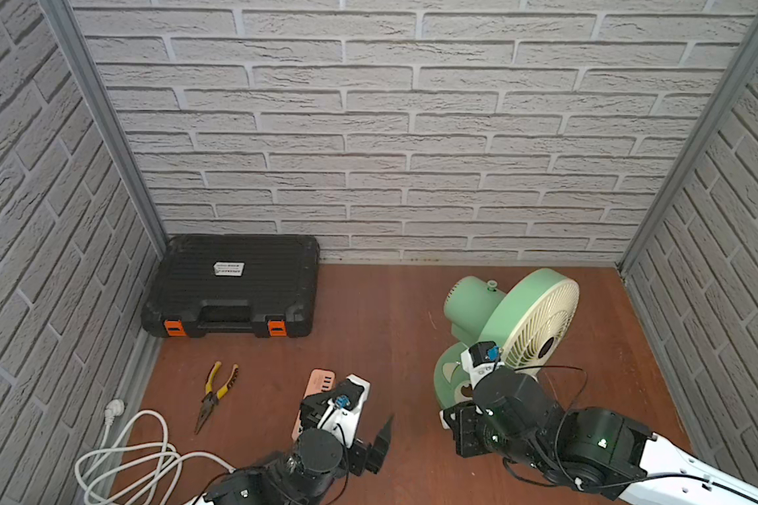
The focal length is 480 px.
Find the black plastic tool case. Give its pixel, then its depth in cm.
(233, 283), 109.5 cm
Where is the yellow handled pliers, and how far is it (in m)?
(210, 398), 0.975 m
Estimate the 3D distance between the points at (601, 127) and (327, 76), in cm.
56.1
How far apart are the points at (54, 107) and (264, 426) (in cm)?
67.7
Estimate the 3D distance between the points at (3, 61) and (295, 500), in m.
0.752
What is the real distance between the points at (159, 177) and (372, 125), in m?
0.495
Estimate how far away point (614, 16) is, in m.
0.816
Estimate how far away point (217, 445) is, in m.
0.924
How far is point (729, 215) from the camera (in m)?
0.912
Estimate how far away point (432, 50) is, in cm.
86.2
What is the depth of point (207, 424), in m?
0.946
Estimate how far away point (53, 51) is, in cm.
81.4
